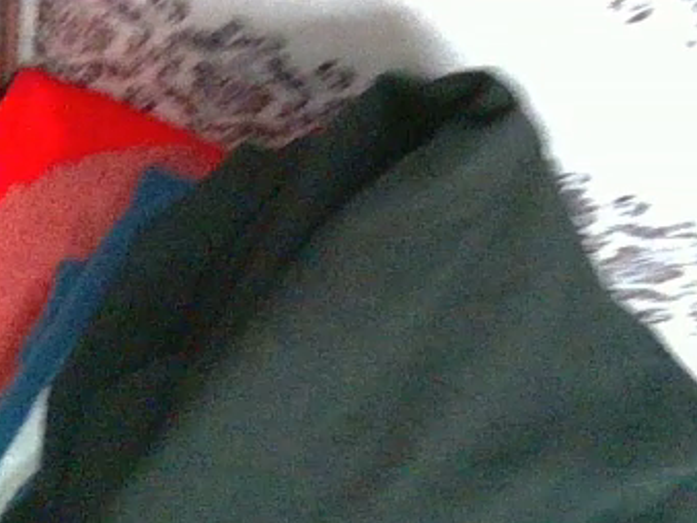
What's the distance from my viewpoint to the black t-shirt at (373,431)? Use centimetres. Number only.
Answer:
20.4
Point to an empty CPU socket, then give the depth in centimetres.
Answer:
Empty CPU socket not found.
